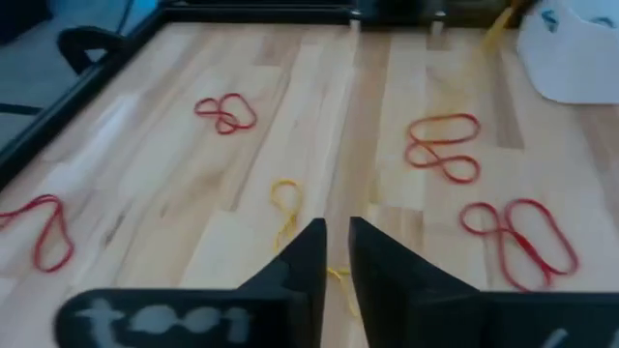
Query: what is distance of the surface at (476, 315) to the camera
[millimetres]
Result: 40 millimetres.
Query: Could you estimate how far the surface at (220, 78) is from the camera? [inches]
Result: 15.6 inches.
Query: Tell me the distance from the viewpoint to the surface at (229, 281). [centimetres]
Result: 23.4 centimetres.
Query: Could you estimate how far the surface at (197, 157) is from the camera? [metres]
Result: 0.316 metres.
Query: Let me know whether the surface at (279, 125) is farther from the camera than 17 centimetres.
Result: Yes.
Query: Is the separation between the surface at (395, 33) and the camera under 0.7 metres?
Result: Yes.
